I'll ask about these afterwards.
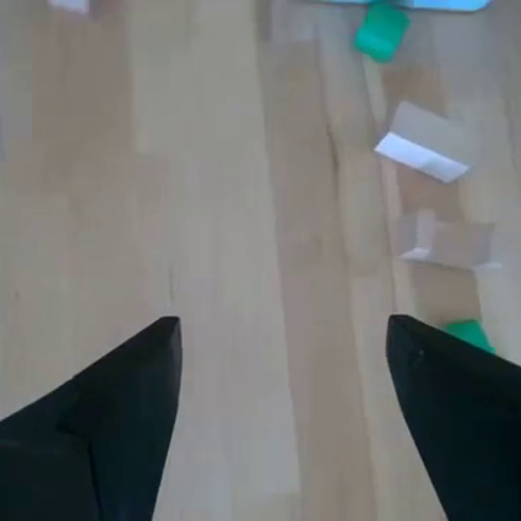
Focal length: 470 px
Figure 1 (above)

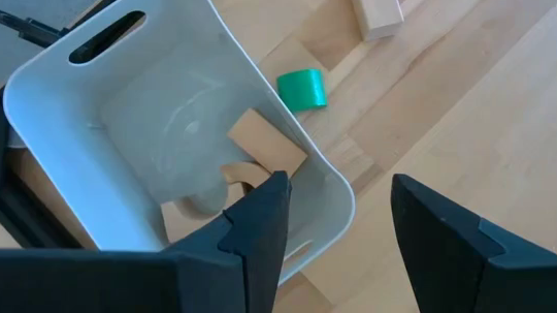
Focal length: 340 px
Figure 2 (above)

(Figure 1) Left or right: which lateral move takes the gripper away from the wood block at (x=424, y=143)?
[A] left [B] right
A
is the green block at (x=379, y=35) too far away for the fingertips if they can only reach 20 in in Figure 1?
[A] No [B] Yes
A
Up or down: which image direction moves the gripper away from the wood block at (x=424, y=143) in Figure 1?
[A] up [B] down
B
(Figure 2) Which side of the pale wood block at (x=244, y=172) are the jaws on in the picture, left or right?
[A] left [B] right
B
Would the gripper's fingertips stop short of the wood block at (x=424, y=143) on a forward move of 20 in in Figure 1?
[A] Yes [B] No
B
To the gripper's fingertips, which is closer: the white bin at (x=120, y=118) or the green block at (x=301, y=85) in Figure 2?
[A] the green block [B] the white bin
A
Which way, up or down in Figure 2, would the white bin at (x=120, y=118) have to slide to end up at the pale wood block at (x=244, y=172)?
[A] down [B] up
A
